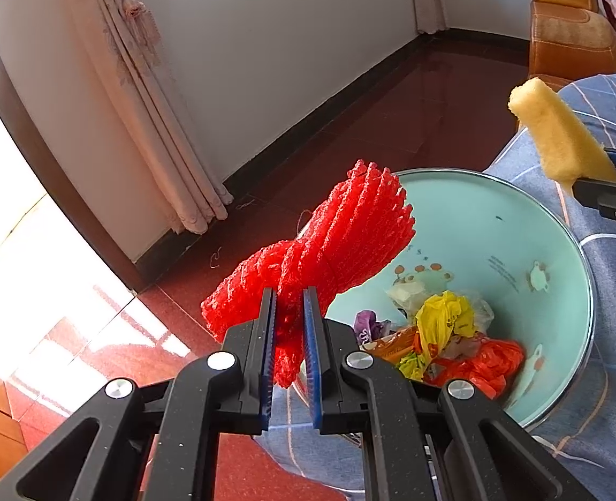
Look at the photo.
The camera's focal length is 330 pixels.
What is the distance between the surface at (42, 95) and the surface at (146, 379), measured point to point? [centimetres] Leave out the unit.
85.6
Say which is nearer to the lens: the surface at (146, 379) or the surface at (90, 416).
surface at (90, 416)
Can you tell how far the surface at (264, 150) is from the camera? [centimetres] Leave out the unit.
129.7
